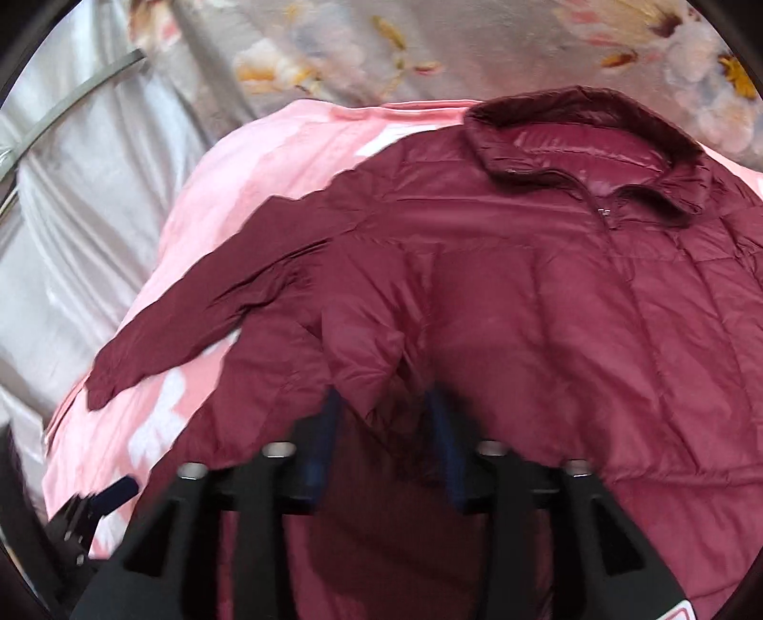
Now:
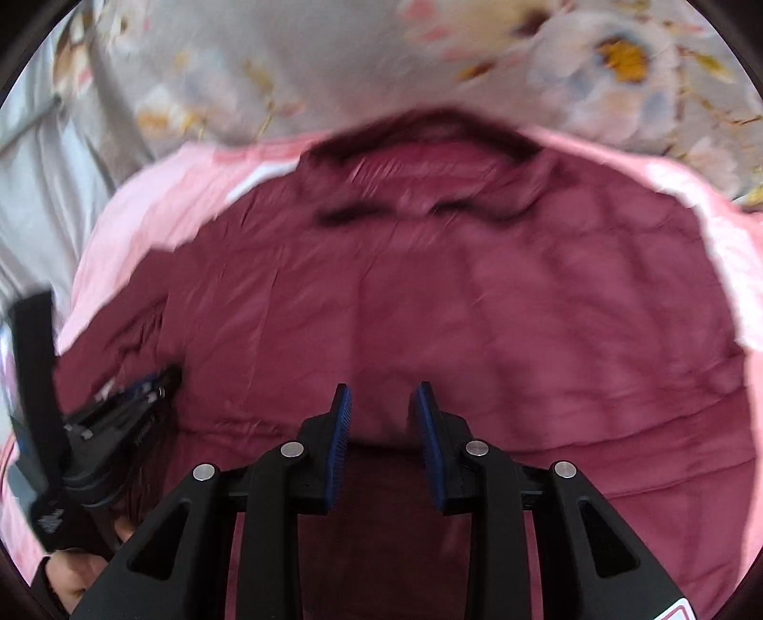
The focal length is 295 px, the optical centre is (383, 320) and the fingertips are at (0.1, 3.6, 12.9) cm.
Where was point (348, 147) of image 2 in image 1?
[510, 114]
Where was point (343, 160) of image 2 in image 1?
[502, 128]
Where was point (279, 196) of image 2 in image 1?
[441, 152]
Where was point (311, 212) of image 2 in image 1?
[486, 173]
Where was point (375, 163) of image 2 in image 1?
[540, 135]
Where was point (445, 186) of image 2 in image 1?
[618, 172]
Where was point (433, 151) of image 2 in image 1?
[595, 134]
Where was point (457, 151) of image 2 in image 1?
[618, 138]
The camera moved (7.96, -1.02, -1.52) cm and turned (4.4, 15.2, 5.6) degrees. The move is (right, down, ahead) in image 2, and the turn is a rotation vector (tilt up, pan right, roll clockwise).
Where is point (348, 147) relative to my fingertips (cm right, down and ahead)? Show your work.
Same point in image 1: (510, 114)
Lens distortion: too large to triangulate
Depth ~ 26.7 cm
Right of the camera ~ -3.7 cm
Down from the camera ~ -18.1 cm
From the fingertips = (right, down, depth) - fingertips = (-3.7, -18.1, 26.7) - (0.1, 3.6, 12.9) = (-3.8, -21.7, 13.8) cm
If I closed now, would that point be between the fingertips? no
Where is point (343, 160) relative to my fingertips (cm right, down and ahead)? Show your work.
Same point in image 1: (502, 128)
Lens distortion: too large to triangulate
Depth ~ 28.0 cm
Right of the camera ~ -4.4 cm
Down from the camera ~ -17.1 cm
From the fingertips = (right, down, depth) - fingertips = (-4.4, -17.1, 28.0) - (0.1, 3.6, 12.9) = (-4.5, -20.7, 15.1) cm
If I closed now, would that point be between the fingertips? no
